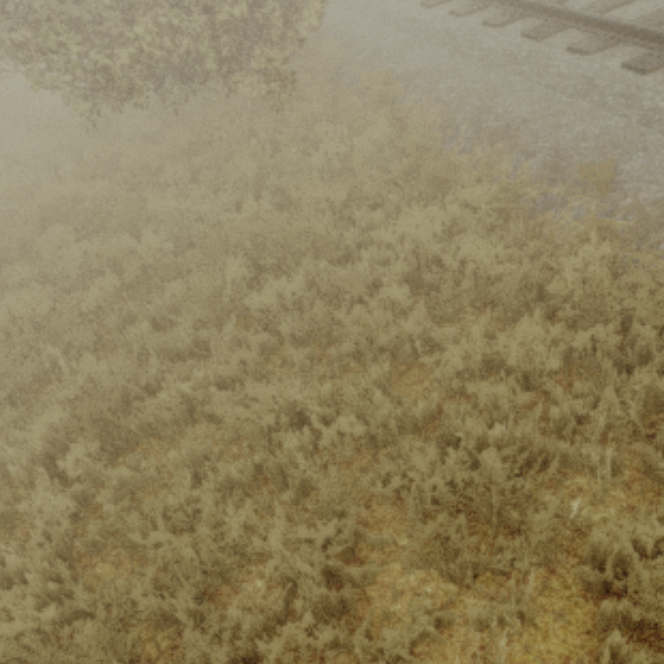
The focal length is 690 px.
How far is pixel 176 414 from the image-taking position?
5.74 meters

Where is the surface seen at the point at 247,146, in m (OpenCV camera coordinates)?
(-1.10, -2.32, 9.08)

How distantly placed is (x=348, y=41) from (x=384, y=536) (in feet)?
32.0

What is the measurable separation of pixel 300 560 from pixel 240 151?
6081 millimetres

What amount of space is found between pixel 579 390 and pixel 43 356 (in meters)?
5.16

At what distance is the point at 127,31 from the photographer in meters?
9.27

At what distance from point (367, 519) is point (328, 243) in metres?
3.29

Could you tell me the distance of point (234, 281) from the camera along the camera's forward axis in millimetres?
7063

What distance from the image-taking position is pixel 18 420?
646cm

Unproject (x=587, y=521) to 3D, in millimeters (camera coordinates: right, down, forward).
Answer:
(1491, 1121, 3937)

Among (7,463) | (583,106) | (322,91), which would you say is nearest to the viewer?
(7,463)

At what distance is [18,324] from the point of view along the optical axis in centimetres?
726

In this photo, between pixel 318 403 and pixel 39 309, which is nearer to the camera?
pixel 318 403

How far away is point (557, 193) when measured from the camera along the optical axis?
22.5 ft

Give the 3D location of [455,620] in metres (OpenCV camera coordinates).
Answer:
(0.72, 1.69, 3.86)

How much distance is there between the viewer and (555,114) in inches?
308

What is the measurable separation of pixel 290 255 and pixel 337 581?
12.5ft

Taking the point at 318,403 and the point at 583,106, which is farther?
the point at 583,106

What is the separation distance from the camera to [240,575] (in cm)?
420

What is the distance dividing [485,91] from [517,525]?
6270 mm

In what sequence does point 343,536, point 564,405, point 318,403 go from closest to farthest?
point 343,536 < point 564,405 < point 318,403

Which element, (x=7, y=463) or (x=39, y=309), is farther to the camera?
(x=39, y=309)

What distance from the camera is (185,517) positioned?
186 inches
